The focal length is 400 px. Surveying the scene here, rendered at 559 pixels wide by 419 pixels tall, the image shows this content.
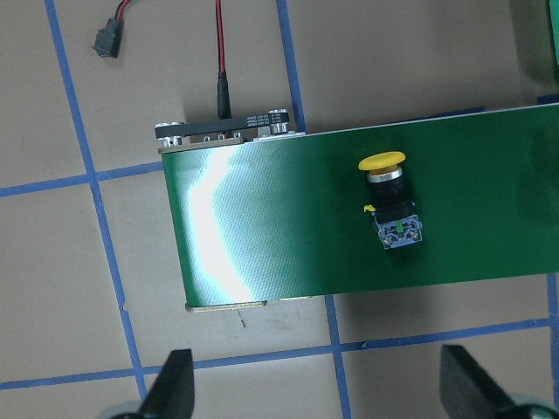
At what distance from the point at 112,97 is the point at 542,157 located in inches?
16.77

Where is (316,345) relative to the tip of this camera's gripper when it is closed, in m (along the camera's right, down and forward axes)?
(0.028, 0.098, 0.309)

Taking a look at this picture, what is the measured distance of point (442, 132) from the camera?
35.3 cm

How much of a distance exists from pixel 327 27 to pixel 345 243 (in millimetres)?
219

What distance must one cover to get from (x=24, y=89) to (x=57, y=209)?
135mm

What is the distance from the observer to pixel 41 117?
447 millimetres

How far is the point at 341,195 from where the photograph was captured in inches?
14.47

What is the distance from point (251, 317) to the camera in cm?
46.9

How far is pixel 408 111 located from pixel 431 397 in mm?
328

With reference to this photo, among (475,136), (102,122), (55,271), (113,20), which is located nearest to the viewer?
(475,136)

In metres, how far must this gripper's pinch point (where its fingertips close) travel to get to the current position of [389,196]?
0.228

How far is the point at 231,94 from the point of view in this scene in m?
0.428

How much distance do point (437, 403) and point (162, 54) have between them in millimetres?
498

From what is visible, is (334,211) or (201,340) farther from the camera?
(201,340)

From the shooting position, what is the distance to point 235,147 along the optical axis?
14.44 inches

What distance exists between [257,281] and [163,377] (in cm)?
26.1

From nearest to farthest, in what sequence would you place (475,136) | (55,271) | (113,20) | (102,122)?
(475,136) < (113,20) < (102,122) < (55,271)

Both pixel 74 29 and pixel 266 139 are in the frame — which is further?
pixel 74 29

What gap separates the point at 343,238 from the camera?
1.223 ft

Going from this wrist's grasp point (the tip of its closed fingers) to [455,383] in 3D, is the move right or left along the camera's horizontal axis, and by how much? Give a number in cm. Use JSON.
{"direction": "right", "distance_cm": 4.4}

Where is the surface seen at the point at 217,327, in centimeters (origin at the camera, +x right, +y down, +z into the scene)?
(-7.5, 13.7, 47.4)

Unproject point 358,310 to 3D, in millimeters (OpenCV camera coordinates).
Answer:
(87, 112, 459)

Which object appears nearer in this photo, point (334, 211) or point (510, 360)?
point (334, 211)

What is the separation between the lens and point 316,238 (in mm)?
375

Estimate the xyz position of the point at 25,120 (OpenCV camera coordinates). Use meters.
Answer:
(-0.284, -0.100, 0.448)

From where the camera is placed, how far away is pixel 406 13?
1.324 ft

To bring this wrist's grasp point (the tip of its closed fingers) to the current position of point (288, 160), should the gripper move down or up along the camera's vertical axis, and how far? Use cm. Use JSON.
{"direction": "up", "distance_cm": 10.4}
